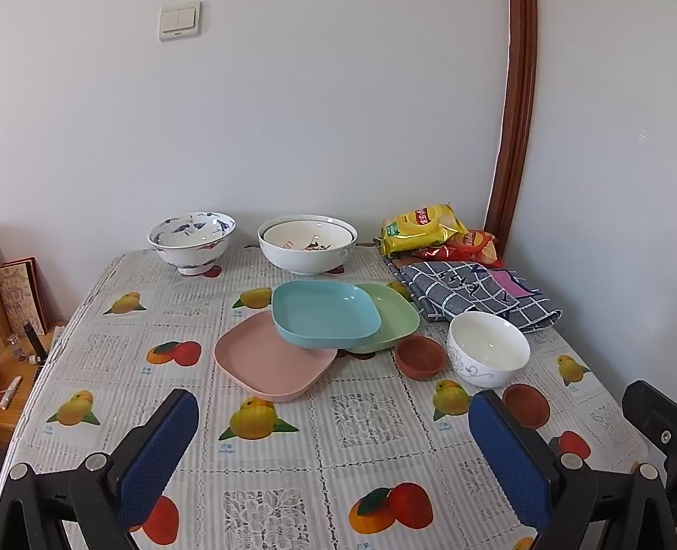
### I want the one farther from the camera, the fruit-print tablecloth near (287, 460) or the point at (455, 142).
The point at (455, 142)

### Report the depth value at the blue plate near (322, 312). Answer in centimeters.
45.8 cm

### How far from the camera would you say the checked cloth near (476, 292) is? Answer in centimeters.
55.8 cm

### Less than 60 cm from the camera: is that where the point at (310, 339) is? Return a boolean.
True

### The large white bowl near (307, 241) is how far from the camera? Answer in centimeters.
70.9 cm

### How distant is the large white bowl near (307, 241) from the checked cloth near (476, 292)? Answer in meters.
0.369 m

